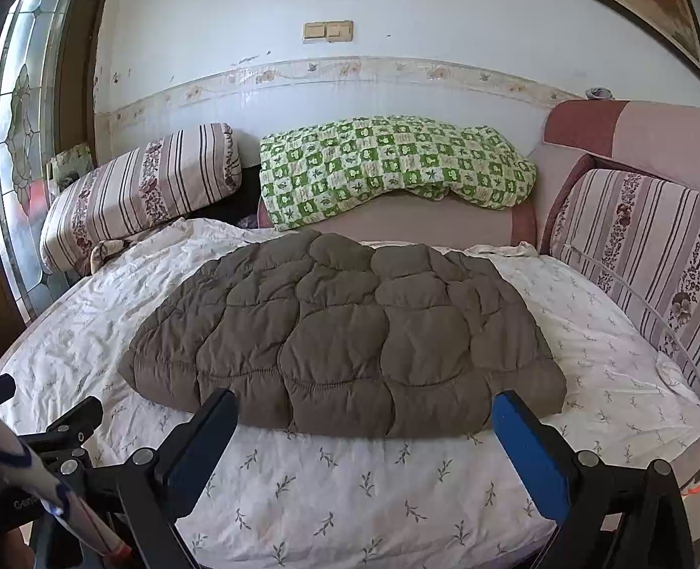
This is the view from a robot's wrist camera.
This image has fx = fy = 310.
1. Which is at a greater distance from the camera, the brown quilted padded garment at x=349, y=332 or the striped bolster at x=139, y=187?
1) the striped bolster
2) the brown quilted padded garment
1) the striped bolster
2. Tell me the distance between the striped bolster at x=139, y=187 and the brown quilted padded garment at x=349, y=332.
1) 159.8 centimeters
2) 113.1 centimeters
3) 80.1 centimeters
3) 80.1 centimeters
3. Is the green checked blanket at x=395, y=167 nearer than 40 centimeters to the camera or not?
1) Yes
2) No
2) No
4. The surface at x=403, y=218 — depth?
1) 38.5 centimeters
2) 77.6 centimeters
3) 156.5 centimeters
2) 77.6 centimeters
